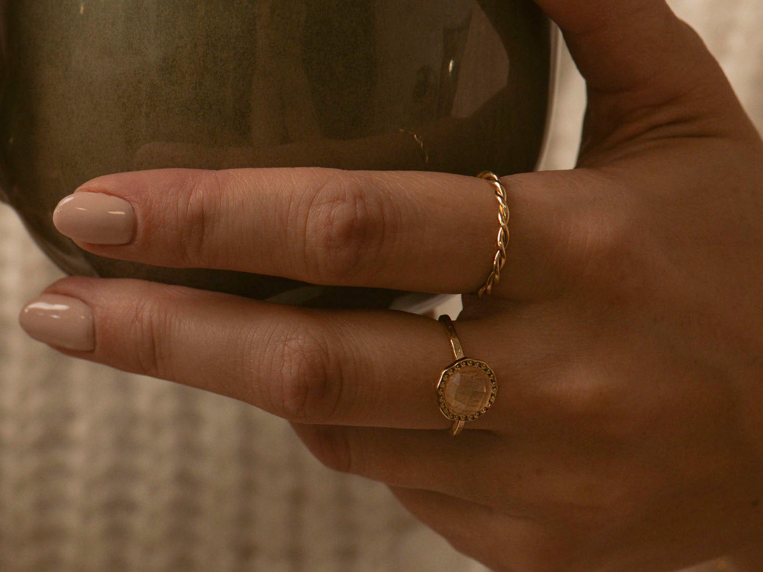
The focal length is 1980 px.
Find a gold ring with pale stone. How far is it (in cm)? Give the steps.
Pixel: (465, 384)
Edges: (448, 316), (461, 430)
Apparent size = √((461 − 448)² + (430 − 316)²) = 115 px
Real size ≈ 1.9 cm
Depth = focal length × real size / apparent size = 1980 × 1.9 / 115 = 32.7 cm
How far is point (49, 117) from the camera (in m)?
0.322
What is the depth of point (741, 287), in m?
0.348
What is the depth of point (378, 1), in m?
0.306
